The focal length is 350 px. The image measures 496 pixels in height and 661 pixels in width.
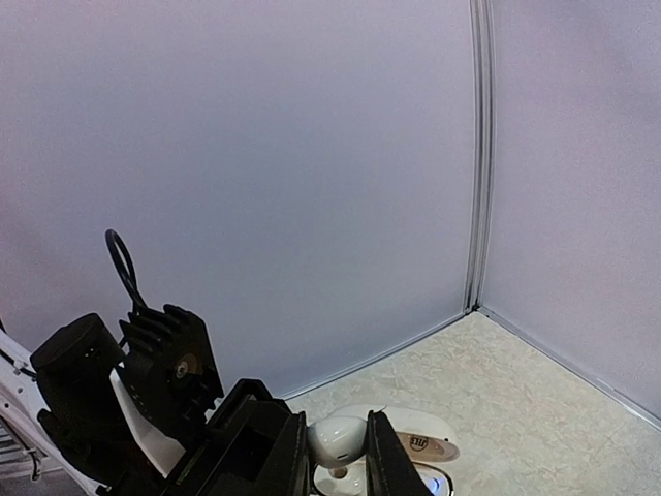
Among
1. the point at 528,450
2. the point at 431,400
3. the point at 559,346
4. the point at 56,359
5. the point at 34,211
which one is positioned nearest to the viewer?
the point at 56,359

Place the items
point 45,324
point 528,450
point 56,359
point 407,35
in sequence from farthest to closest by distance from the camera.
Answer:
point 407,35, point 528,450, point 45,324, point 56,359

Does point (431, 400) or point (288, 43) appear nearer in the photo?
point (288, 43)

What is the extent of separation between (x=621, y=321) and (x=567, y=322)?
125mm

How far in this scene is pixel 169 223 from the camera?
449mm

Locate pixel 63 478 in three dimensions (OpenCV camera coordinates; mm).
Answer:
(-460, 398, 387)

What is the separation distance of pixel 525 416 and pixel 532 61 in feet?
2.045

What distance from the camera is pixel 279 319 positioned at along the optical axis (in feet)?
1.922

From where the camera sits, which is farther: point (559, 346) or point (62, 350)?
point (559, 346)

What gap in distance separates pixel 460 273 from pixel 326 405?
42.9 centimetres

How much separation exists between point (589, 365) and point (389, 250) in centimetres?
47.6

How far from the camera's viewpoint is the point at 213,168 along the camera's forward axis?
0.455 meters

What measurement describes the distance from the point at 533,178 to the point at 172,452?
685 mm

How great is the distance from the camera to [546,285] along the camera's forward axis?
61.9 cm

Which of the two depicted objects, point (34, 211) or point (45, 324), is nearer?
point (34, 211)

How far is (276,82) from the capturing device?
1.484 feet

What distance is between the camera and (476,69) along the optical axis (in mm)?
604

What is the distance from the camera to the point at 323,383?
633 mm

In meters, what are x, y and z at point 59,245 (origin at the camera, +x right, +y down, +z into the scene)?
(-0.370, -0.001, 0.379)

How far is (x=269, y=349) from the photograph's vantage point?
1.954 feet

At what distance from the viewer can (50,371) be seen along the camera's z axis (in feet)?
0.488

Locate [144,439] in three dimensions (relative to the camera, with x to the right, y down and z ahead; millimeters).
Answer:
(-85, 87, 127)

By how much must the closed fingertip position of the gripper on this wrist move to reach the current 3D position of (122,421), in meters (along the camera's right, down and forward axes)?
(-0.127, 0.052, 0.075)

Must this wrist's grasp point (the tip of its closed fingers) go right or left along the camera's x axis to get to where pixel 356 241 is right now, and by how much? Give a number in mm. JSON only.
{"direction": "right", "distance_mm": 42}

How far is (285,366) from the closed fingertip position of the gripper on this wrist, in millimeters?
565

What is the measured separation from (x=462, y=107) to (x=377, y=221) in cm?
28.9

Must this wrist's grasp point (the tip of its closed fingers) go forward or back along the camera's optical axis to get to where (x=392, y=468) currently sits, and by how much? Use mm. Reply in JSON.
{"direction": "back", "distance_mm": 30}
